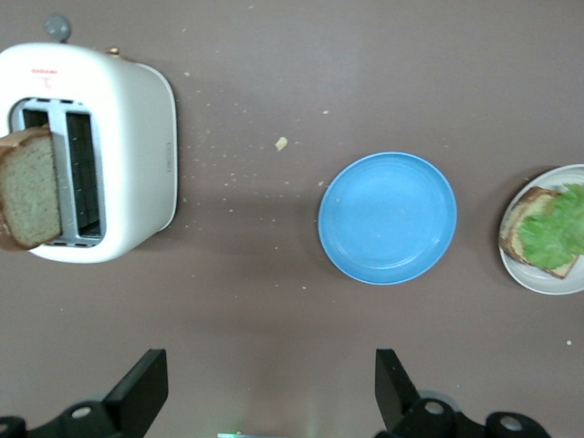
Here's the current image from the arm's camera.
<question>Break down the path from the hand to the white toaster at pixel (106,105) into its three gripper-frame parts. Reply in plain English.</question>
<answer>To touch the white toaster, the robot must shift its gripper 6.8 inches left, 6.3 inches up and 7.5 inches forward.</answer>
<question>Vertical misalignment, gripper frame, to the blue plate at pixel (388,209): how much and which way? Reply in plain English.</question>
<answer>In the gripper frame, the vertical correction needed to align with the blue plate is 2.0 inches up.</answer>
<question>What is the vertical displacement of the slice at pixel (29,198) from the gripper axis in the end effector's frame? Reply in plain English.</question>
<answer>The up/down offset of the slice at pixel (29,198) from the tool axis, in the gripper's own frame, is 2.8 inches up.</answer>
<question>depth from camera for the slice at pixel (29,198)
Reply in plain English.</question>
<answer>The slice at pixel (29,198) appears at a camera distance of 12.8 inches.</answer>
<question>Can you see if the blue plate is left of the fingertips? Yes or no?</question>
<answer>No</answer>
<question>Along the gripper's forward direction, how far do the fingertips have left to the blue plate? Reply in plain English.</question>
<answer>To be level with the blue plate, the gripper must still advance 14.4 inches.</answer>
